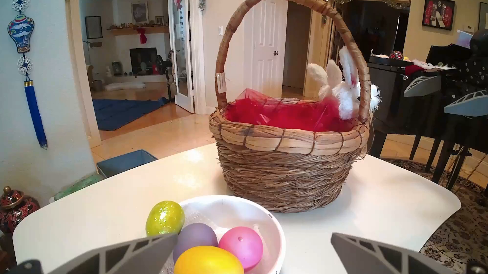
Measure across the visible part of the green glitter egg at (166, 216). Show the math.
Physical size ≈ 3.5 cm
Edges: (147, 219), (184, 215)
Size in the image = √((184 − 147)² + (219 − 215)²) = 37 px
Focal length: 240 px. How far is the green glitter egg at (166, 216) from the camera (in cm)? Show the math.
Distance = focal length × physical size ÷ size in the image = 240 × 3.5 ÷ 37 = 22.7 cm
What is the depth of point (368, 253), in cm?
8.4
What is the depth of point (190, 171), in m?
0.441
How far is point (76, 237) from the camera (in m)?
0.279
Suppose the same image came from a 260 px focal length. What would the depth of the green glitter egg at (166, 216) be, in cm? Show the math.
Distance = focal length × physical size ÷ size in the image = 260 × 3.5 ÷ 37 = 24.6 cm
